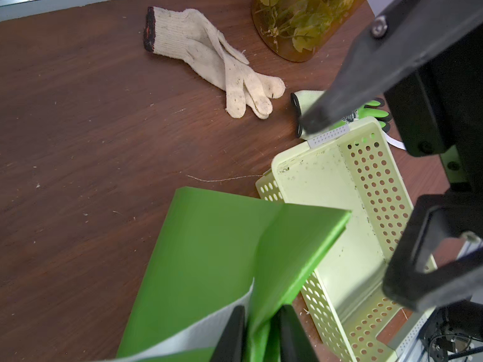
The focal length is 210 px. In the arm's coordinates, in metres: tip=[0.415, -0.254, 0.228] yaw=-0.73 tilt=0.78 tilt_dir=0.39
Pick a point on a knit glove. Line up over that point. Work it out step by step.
Knit glove: at (215, 54)
Going straight down, the gripper lands at: (259, 307)
Error right in the image ≈ 0.008 m, after correcting for the viewing angle (in raw pixels, the point is left of the landing spot)
Error up in the image ≈ 0.279 m
Image right, in the arm's axes = (cos(yaw), sin(yaw)) = (cos(-0.73), sin(-0.73)) = (0.745, -0.667)
Image up, in the arm's axes = (-sin(yaw), cos(yaw)) = (0.667, 0.745)
Move = error right · image right + error up · image up = 0.008 · (0.745, -0.667) + 0.279 · (0.667, 0.745) = (0.192, 0.203) m
New position = tip + move = (0.415, -0.254) + (0.192, 0.203) = (0.607, -0.051) m
Length of the move = √(0.192² + 0.203²) = 0.279 m
Lined up already (within 0.02 m)? 0.279 ≥ 0.02, so no
